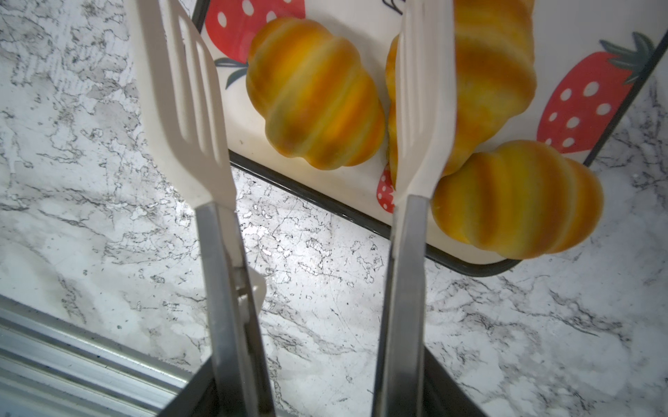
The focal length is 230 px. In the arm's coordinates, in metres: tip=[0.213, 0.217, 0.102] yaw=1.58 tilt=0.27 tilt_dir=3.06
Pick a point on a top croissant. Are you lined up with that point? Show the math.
Top croissant: pixel (492, 23)
Where the gripper would land: (318, 244)
Error right in the picture ~ 0.083 m
Error up in the picture ~ 0.122 m
Picture right, in the arm's axes = (cos(yaw), sin(yaw)) = (cos(1.58), sin(1.58)) = (-0.009, 1.000)
Picture up, in the arm's axes = (-sin(yaw), cos(yaw)) = (-1.000, -0.009)
Move = error right * picture right + error up * picture up = 0.083 * (-0.009, 1.000) + 0.122 * (-1.000, -0.009) = (-0.123, 0.082) m
Target = tip + move = (0.213, 0.217) + (-0.123, 0.082) = (0.090, 0.299) m
Distance to move = sqrt((-0.123)**2 + 0.082**2) = 0.148 m
Lined up (within 0.02 m)? 0.148 >= 0.02, so no
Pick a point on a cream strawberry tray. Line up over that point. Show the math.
Cream strawberry tray: pixel (599, 41)
Where the gripper would land: (318, 244)
Error right in the picture ~ 0.187 m
Error up in the picture ~ 0.134 m
Picture right, in the arm's axes = (cos(yaw), sin(yaw)) = (cos(1.58), sin(1.58)) = (-0.009, 1.000)
Picture up, in the arm's axes = (-sin(yaw), cos(yaw)) = (-1.000, -0.009)
Move = error right * picture right + error up * picture up = 0.187 * (-0.009, 1.000) + 0.134 * (-1.000, -0.009) = (-0.136, 0.186) m
Target = tip + move = (0.213, 0.217) + (-0.136, 0.186) = (0.077, 0.403) m
Distance to move = sqrt((-0.136)**2 + 0.186**2) = 0.230 m
Already lined up (within 0.02 m)? 0.230 >= 0.02, so no
